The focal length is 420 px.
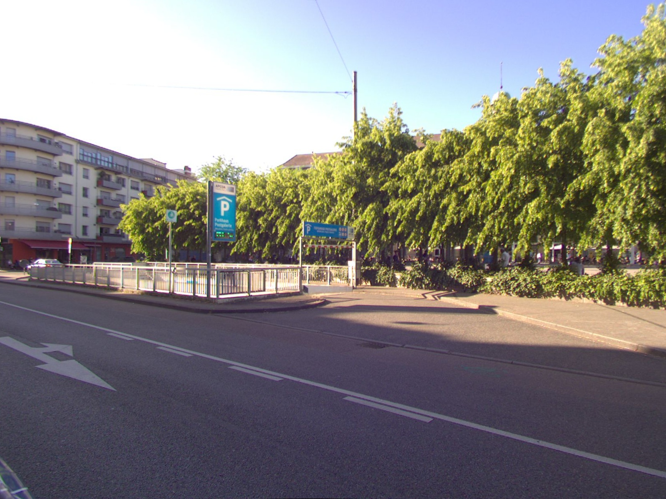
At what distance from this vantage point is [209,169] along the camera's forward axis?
52445mm

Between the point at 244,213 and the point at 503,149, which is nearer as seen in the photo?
the point at 503,149

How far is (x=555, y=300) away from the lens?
13.9 meters

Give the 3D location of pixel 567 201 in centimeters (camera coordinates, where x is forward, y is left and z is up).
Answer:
(1269, -696, 138)

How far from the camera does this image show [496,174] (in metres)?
14.6

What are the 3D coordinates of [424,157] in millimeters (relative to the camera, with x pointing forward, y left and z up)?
(17226, -3754, 3665)

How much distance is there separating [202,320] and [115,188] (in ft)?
209

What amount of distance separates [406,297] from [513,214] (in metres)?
4.90

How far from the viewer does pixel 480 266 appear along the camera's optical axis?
17904 mm

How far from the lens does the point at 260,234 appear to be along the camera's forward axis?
2789 centimetres

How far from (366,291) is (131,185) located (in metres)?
64.7

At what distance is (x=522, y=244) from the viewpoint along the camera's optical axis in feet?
46.5

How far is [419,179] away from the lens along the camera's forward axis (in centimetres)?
1741

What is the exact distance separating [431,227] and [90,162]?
61185 mm

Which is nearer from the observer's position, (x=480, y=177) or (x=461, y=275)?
(x=480, y=177)

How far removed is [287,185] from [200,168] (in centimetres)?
2983

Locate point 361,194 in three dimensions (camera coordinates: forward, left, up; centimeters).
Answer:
(1965, -134, 250)

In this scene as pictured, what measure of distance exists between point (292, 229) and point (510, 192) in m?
14.9

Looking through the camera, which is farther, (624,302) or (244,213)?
(244,213)

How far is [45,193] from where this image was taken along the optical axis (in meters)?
52.7

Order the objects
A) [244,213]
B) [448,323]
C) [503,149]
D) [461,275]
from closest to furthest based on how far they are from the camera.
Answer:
[448,323]
[503,149]
[461,275]
[244,213]

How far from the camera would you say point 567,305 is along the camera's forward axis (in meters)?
12.5

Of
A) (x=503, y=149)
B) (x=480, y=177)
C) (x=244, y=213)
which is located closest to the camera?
(x=503, y=149)
